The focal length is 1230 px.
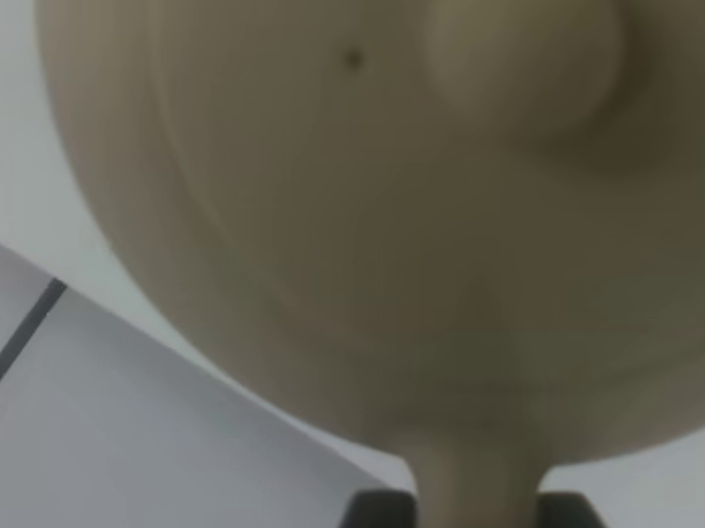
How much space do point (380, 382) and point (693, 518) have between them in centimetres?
24.7

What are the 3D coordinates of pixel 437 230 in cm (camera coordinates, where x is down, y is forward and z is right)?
(-0.3, 9.3, 0.6)

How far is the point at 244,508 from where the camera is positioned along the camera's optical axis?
0.395 meters

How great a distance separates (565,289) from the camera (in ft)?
0.312

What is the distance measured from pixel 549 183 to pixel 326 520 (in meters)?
0.317

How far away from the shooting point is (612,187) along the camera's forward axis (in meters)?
0.092

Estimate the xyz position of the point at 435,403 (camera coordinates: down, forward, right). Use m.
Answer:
(0.011, 0.101, 0.007)

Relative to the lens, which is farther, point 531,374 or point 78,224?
point 78,224

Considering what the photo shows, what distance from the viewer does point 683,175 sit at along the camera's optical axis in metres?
0.092

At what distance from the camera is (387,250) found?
0.094 m

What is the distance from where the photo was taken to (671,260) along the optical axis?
0.311ft

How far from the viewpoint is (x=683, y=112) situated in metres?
0.090

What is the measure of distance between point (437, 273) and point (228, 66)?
0.022 metres

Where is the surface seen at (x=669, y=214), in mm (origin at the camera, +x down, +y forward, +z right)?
(-4, 93, 24)

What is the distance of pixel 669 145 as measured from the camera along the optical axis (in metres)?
0.091

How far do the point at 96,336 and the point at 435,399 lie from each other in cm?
29.1

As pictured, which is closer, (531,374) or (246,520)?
(531,374)

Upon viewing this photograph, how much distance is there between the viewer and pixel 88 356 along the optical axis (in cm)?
38.0

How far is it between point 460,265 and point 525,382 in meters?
0.012

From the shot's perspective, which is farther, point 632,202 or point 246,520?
point 246,520
